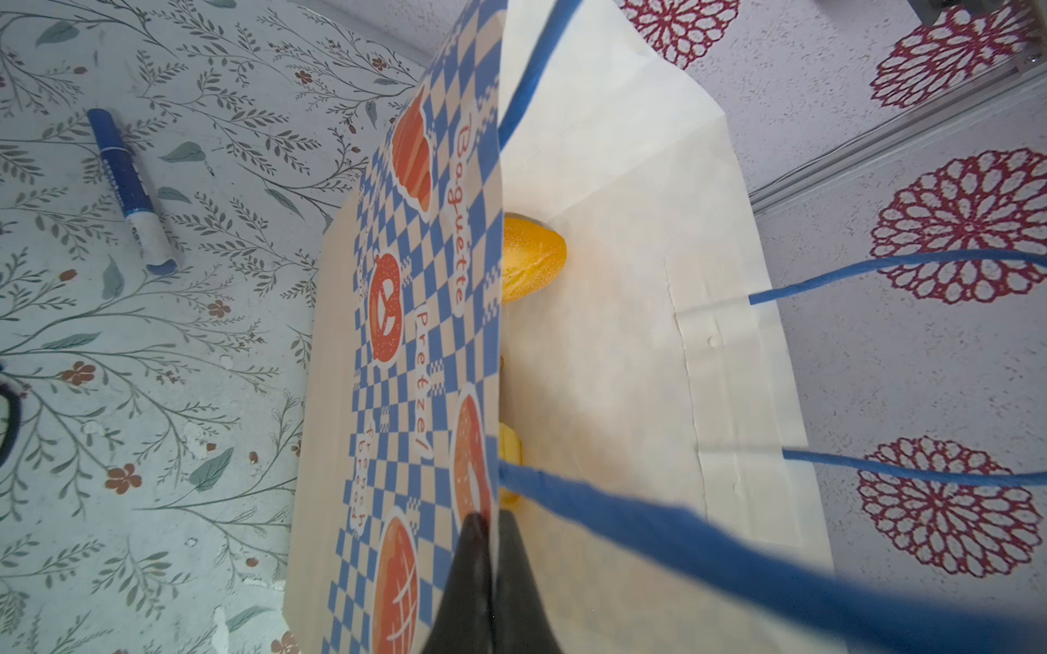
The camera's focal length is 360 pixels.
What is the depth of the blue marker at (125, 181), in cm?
27.0
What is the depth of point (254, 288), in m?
0.320
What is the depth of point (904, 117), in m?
0.574
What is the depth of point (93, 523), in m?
0.243
